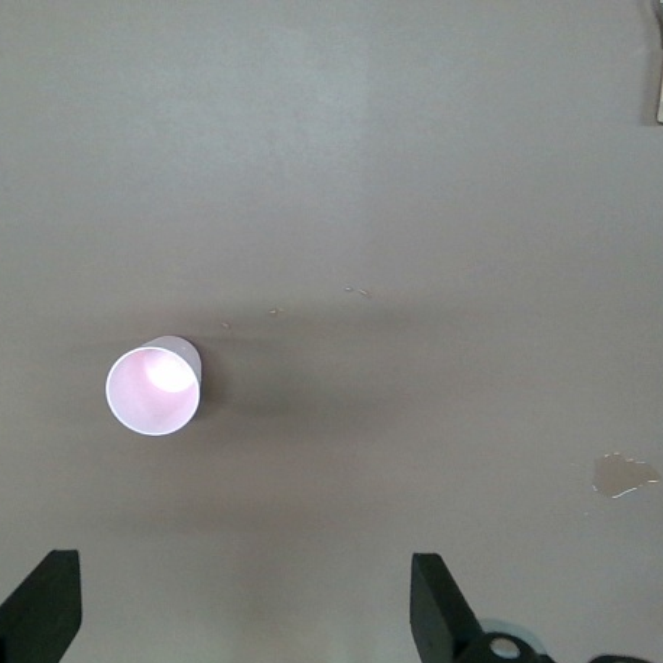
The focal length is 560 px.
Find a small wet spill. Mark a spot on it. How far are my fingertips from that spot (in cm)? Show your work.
Where the fingertips would meet: pixel (248, 565), depth ≈ 16.4 cm
Small wet spill: pixel (618, 474), depth ≈ 57.2 cm
Forward = object depth − fingertip depth = 57.2 − 16.4 = 40.8 cm
Right of the fingertips ≈ 35.5 cm
Down from the fingertips ≈ 6.2 cm
Total distance = √(forward² + right² + down²) = √(40.8² + 35.5² + 6.2²) = 54.4 cm
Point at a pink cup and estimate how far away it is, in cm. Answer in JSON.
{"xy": [155, 379], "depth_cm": 53.2}
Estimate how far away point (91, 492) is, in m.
0.574
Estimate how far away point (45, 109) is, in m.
0.475
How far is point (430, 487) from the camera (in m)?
0.574
